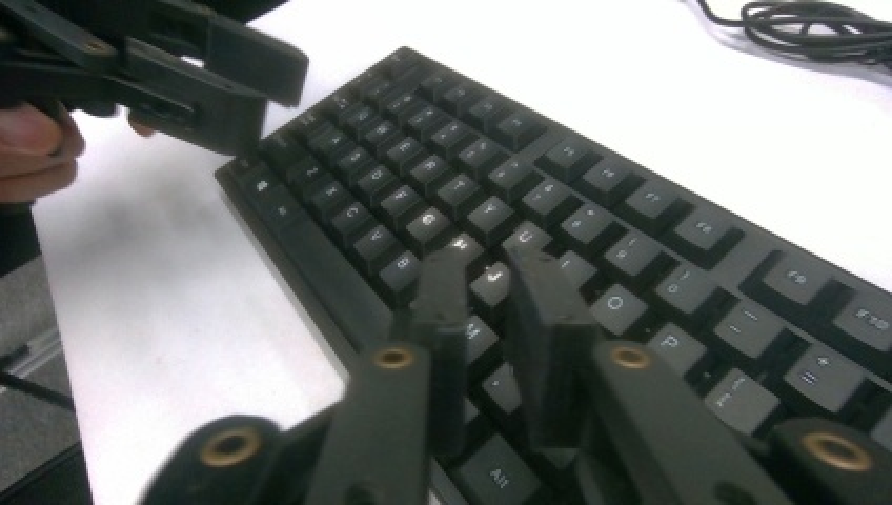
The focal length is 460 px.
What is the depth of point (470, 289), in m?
0.153
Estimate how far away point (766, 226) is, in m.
0.166
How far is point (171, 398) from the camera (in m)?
0.176
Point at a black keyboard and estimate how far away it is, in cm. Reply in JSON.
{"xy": [419, 167], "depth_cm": 19.3}
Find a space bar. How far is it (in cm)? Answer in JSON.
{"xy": [329, 280], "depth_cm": 17.1}
